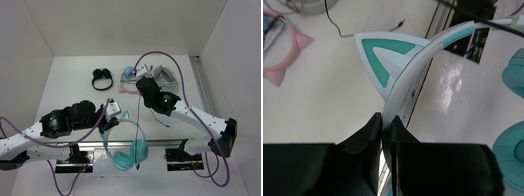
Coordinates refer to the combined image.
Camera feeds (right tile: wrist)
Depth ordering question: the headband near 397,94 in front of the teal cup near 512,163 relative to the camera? Yes
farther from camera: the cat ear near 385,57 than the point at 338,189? Yes
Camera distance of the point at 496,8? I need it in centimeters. 49.1
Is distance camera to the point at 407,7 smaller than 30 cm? No
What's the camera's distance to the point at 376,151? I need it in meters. 0.108
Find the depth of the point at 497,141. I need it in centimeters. 18.0
